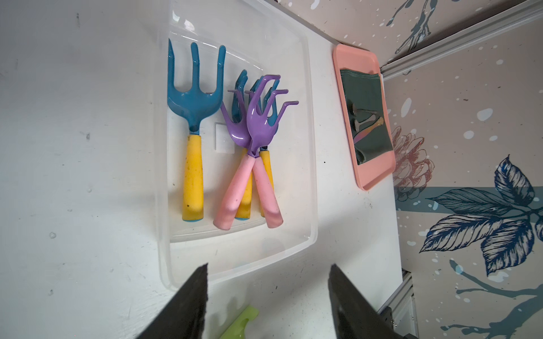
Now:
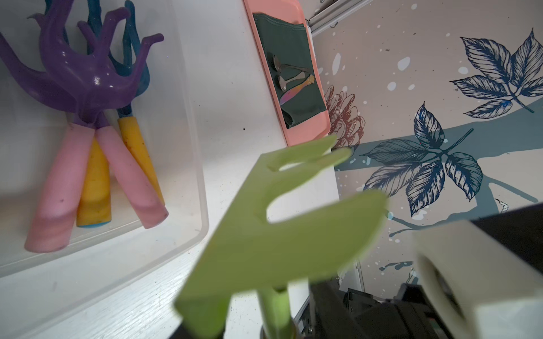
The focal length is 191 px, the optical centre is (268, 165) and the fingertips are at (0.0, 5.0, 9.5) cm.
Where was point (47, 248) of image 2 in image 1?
[224, 227]
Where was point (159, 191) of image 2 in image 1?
[277, 203]
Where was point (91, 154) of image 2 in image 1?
[250, 174]
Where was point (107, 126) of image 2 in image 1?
[259, 157]
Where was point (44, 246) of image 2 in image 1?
[223, 226]
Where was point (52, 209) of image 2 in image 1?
[231, 204]
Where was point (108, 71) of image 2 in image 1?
[265, 122]
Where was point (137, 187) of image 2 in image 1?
[270, 199]
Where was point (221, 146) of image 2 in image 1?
[308, 175]
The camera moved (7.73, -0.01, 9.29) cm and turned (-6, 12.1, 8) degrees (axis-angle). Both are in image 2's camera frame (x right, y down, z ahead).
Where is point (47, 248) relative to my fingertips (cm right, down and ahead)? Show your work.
In image 1: (224, 227)
Lens distortion: small
Corrected for the turn = (224, 227) rotated by (6, -12.1, -8) degrees = (189, 218)
Disparity in x = 189 - 47 = 142 px
Pixels from centre = 189 - 268 = -79 px
Depth = (focal length × move right - pixels from centre × move ahead) / disparity = (191 × 7.73 - (-79) × 9.29) / 142 = (1476.43 - (-733.91)) / 142 = 2210.34 / 142 = 15.6 cm
Right of the camera ≈ -18.2 cm
Down from the camera ≈ 6.4 cm
From the fingertips = (right, down, depth) - fingertips = (-18.2, 6.4, 15.6) - (0.0, 5.0, 9.5) = (-18.2, 1.4, 6.1) cm
Between the fingers? no
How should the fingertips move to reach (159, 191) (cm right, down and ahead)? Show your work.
In image 1: (277, 203)
Lens distortion: small
Corrected for the turn = (277, 203) rotated by (6, -12.1, -8) degrees = (240, 184)
Disparity in x = 240 - 159 = 81 px
Pixels from centre = 240 - 268 = -28 px
Depth = (focal length × move right - pixels from centre × move ahead) / disparity = (191 × 7.73 - (-28) × 9.29) / 81 = (1476.43 - (-260.12)) / 81 = 1736.55 / 81 = 21.4 cm
Right of the camera ≈ -12.2 cm
Down from the camera ≈ 2.7 cm
From the fingertips = (right, down, depth) - fingertips = (-12.2, 2.7, 21.4) - (0.0, 5.0, 9.5) = (-12.2, -2.3, 11.9) cm
Between the fingers? no
